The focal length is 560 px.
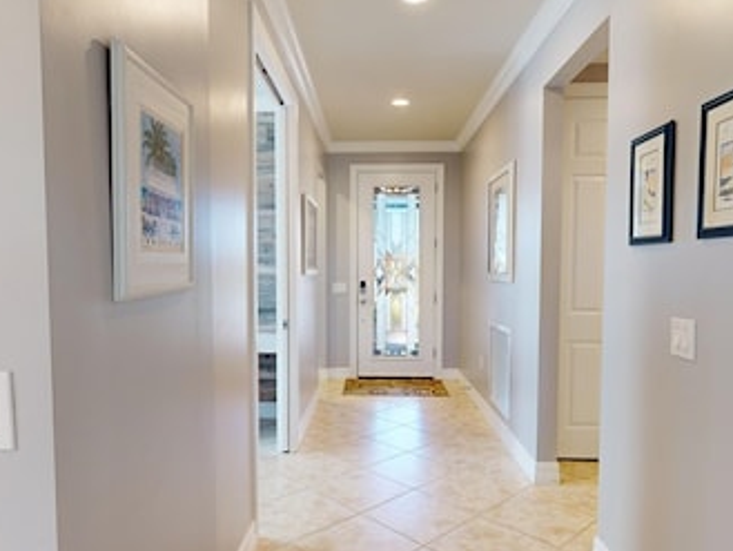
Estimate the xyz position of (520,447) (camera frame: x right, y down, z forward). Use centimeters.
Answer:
(97, 108, 351)

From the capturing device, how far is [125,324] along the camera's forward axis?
3.59 feet

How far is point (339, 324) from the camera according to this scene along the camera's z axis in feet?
19.9

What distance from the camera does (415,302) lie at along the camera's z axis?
613 centimetres

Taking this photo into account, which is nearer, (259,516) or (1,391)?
(1,391)

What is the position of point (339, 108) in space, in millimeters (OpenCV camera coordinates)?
(-224, -1385, 4718)

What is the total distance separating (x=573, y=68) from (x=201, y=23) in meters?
1.94

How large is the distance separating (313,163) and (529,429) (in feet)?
9.15

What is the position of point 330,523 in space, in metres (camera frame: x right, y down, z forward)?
(-0.17, 1.21, 2.69)

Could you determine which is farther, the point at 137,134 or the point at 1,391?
the point at 137,134

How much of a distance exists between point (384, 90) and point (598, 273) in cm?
202

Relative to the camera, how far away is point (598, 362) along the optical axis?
348 cm

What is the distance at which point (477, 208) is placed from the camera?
5.11 meters

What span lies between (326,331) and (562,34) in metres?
3.91

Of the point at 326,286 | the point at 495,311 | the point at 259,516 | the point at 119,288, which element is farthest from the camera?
the point at 326,286

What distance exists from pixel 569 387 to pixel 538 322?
603 mm

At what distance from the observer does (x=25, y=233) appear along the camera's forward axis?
32.4 inches

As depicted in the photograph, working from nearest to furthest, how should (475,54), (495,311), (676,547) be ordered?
(676,547) → (475,54) → (495,311)

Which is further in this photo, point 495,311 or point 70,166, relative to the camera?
point 495,311

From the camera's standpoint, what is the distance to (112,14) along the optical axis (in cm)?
106

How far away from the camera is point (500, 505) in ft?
9.52

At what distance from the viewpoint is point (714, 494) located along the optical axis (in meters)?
1.56

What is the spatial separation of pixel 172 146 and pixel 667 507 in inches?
71.7
